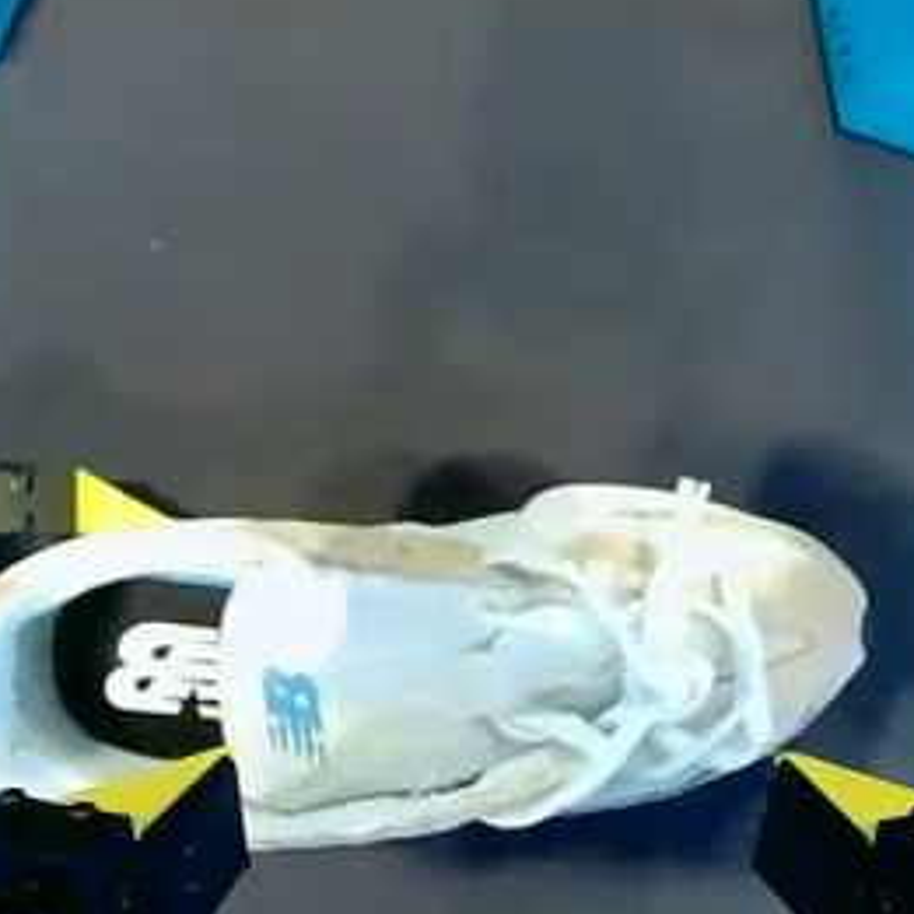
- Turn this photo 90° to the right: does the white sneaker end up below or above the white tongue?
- Below.
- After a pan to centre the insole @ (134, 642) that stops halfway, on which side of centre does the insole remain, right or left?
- Left.
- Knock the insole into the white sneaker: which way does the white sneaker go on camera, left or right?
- Right.
